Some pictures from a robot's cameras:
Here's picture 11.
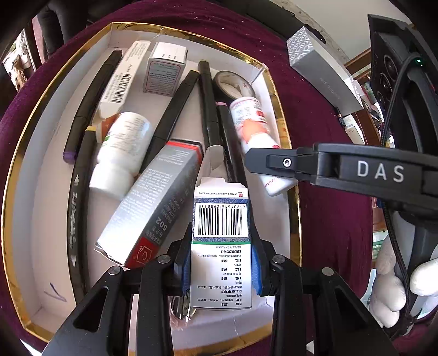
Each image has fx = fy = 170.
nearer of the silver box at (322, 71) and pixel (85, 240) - pixel (85, 240)
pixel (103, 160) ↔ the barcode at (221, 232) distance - 86 millimetres
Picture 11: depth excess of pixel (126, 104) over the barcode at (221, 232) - 35 millimetres
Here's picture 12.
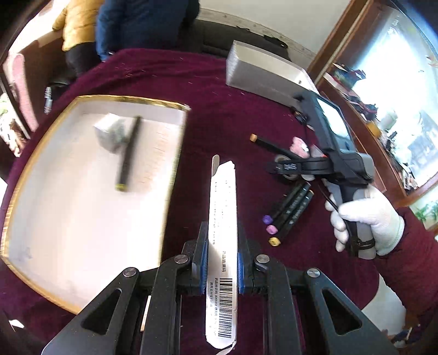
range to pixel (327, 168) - 153 millimetres
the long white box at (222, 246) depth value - 99 millimetres
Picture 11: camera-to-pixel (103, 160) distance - 88 millimetres
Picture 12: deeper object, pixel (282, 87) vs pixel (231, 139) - pixel (282, 87)
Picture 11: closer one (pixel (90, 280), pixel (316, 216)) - pixel (90, 280)
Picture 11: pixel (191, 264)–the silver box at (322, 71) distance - 498 millimetres
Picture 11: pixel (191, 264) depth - 85 millimetres
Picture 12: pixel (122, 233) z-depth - 180 millimetres
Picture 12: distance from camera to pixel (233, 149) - 308 millimetres
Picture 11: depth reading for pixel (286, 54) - 360 millimetres
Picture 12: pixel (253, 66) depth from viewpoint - 363 millimetres
